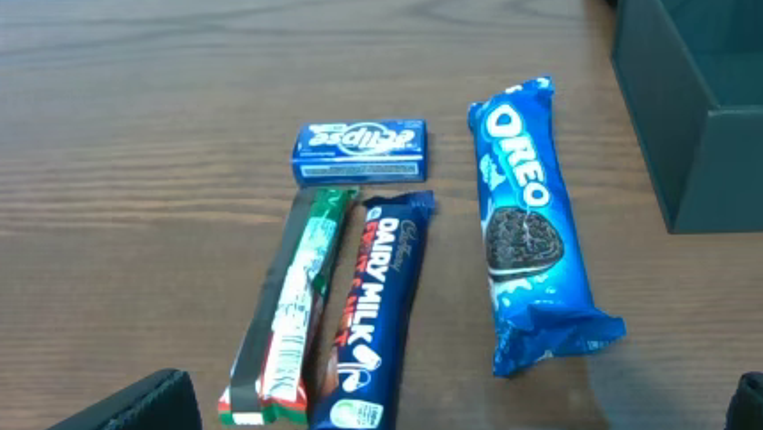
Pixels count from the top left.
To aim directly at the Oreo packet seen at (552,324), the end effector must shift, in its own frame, down.
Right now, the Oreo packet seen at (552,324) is 6 in from the gripper tips.
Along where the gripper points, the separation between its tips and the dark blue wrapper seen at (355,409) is 4 in.
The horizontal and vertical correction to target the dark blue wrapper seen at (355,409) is 2 in to the left and 4 in down.
